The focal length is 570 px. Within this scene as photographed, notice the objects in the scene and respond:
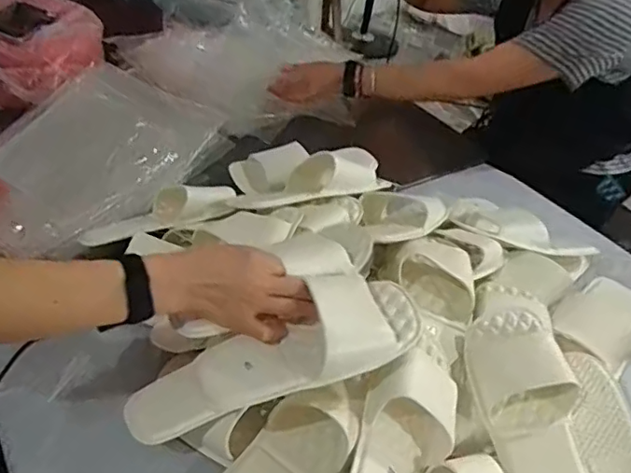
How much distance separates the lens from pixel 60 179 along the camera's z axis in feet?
3.263

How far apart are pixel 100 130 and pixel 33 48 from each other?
0.614 ft

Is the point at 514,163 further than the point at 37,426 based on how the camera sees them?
Yes

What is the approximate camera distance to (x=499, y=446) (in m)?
0.629

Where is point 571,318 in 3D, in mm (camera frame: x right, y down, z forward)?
(352, 115, 826)

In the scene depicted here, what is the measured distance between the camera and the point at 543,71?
1123 millimetres

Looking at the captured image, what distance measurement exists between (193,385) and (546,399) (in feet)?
1.254

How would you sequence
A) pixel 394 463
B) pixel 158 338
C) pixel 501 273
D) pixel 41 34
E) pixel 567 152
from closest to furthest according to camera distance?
pixel 394 463 → pixel 158 338 → pixel 501 273 → pixel 41 34 → pixel 567 152

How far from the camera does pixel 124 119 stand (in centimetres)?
106.8

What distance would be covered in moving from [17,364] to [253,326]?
0.291 meters

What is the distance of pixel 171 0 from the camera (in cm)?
118.3

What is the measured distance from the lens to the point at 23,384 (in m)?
0.631

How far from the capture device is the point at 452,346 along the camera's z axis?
0.686m

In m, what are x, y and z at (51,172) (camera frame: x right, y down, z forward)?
(-0.466, -0.114, 0.986)

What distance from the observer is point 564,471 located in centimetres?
60.5

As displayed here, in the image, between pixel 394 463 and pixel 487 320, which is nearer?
pixel 394 463

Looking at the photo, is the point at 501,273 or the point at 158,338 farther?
the point at 501,273

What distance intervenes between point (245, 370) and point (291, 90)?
74.0cm

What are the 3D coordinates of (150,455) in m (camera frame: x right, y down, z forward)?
(-0.178, 0.237, 0.597)

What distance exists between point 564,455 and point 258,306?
1.164 feet

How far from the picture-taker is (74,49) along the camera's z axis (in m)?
1.068

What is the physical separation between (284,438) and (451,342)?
0.230 meters

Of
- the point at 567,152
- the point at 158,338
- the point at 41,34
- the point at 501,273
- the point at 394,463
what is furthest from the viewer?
the point at 567,152
